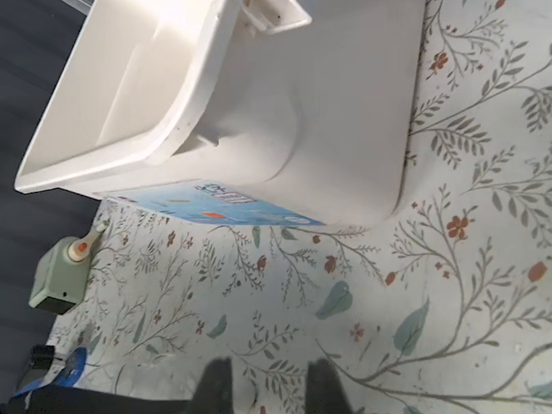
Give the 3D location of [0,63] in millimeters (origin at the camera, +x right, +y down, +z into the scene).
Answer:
(-441, -216, 709)

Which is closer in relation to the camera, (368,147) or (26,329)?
(368,147)

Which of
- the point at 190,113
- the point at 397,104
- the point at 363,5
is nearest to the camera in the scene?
the point at 190,113

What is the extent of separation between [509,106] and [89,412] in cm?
25.5

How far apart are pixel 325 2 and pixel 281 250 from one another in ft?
0.64

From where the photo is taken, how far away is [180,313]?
46.5 cm

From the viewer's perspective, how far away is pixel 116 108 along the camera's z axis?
468 mm

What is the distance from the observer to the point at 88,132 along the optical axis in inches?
17.78

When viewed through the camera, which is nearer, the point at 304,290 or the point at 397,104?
the point at 397,104

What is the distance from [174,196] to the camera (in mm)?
340

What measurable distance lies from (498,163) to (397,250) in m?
0.08

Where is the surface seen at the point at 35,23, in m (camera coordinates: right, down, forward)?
(-0.407, -0.291, 0.738)

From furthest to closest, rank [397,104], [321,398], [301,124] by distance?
[397,104]
[301,124]
[321,398]

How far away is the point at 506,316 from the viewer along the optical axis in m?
0.24

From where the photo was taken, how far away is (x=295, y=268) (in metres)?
0.36

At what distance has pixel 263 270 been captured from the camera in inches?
15.39

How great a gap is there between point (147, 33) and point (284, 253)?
283 mm

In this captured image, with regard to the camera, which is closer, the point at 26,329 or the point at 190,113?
the point at 190,113

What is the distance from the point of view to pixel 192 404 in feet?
0.28

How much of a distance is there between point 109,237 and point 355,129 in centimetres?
51.0

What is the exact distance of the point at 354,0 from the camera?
26.5cm

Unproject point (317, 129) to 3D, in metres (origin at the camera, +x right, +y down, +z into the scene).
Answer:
(0.022, -0.040, 0.242)

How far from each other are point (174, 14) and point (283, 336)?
33.2cm
